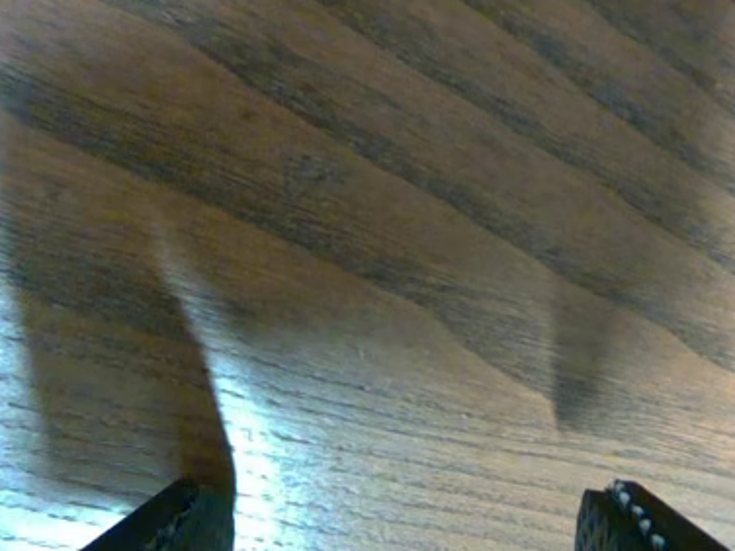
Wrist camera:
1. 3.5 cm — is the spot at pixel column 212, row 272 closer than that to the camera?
No.
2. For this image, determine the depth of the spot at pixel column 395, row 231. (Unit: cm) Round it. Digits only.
9
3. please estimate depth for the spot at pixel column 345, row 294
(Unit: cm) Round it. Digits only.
9
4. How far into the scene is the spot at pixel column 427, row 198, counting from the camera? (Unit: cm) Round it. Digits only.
9
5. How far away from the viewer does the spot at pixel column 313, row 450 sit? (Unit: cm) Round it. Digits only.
10
